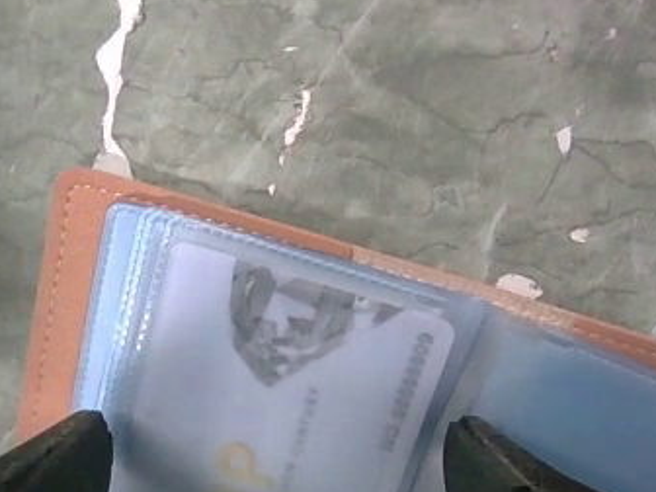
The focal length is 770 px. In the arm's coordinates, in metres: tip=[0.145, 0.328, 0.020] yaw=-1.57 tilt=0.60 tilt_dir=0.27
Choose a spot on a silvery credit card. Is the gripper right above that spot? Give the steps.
Silvery credit card: pixel (268, 416)
Where the gripper would land: (291, 424)
Offset right in the picture: about -0.004 m
Offset up in the picture: about 0.002 m
Picture right, in the arm's axes = (cos(yaw), sin(yaw)) = (cos(-1.57), sin(-1.57)) = (0.001, -1.000)
Picture up, in the arm's axes = (-sin(yaw), cos(yaw)) = (1.000, 0.001)
Move = offset right * picture right + offset up * picture up = -0.004 * (0.001, -1.000) + 0.002 * (1.000, 0.001) = (0.002, 0.004) m
New position = tip + move = (0.145, 0.328) + (0.002, 0.004) = (0.147, 0.332) m
Distance to move = sqrt(0.002^2 + 0.004^2) = 0.004 m
Lined up (within 0.02 m)? 0.004 < 0.02, so yes
